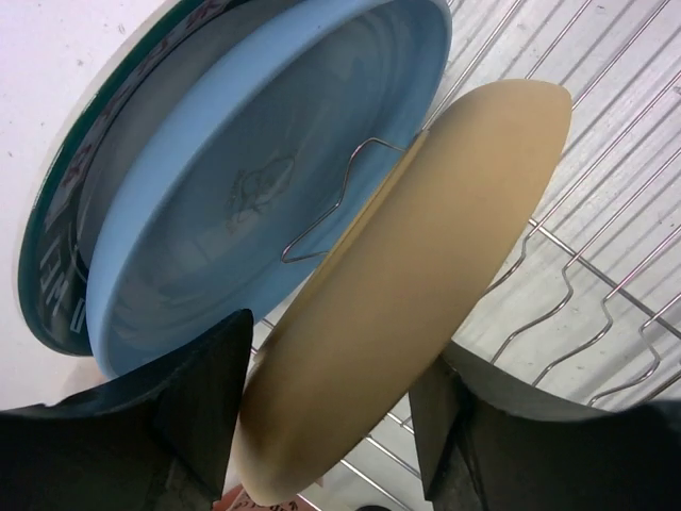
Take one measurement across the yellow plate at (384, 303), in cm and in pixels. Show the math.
Actual span ≈ 13.8 cm
Opposite edges: (245, 487), (550, 84)
Apparent span = √((550 - 245)² + (487 - 84)²) = 505 px
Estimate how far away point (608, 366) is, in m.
0.291
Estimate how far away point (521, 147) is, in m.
0.094
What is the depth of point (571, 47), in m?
0.239
